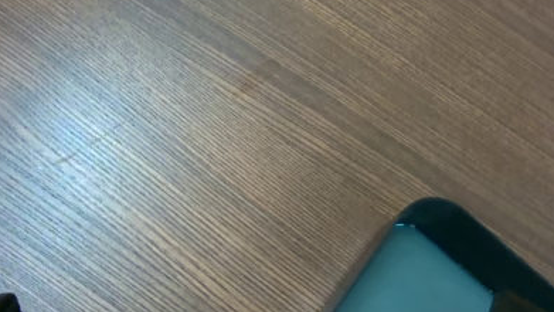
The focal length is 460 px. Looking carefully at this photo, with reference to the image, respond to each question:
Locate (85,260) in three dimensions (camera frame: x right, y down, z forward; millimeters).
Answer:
(-100, 54, 236)

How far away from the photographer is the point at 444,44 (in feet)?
1.054

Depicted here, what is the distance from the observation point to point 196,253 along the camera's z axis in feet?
0.815

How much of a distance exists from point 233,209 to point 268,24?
0.401 feet

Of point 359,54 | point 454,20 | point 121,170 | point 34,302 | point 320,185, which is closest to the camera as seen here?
point 34,302

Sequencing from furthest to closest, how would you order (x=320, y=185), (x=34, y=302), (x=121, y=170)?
1. (x=320, y=185)
2. (x=121, y=170)
3. (x=34, y=302)

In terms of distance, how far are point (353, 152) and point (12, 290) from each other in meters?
0.202

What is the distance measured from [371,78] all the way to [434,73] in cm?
4.6

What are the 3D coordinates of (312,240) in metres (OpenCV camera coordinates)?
(0.020, 0.048, 0.264)

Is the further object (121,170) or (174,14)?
(174,14)

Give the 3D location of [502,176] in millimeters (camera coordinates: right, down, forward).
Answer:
(145, 13, 301)

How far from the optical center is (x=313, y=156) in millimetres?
278

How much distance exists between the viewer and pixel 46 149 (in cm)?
24.7

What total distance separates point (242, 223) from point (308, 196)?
4.2 centimetres

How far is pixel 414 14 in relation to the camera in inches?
12.73

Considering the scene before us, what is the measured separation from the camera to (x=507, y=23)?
0.338m

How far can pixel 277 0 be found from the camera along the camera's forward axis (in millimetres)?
304

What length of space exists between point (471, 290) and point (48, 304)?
232 mm

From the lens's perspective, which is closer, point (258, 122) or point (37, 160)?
point (37, 160)

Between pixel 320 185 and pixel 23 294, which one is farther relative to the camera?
pixel 320 185

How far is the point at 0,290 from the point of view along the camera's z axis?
0.223m

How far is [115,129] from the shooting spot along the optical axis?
258 mm

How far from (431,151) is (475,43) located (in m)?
0.092
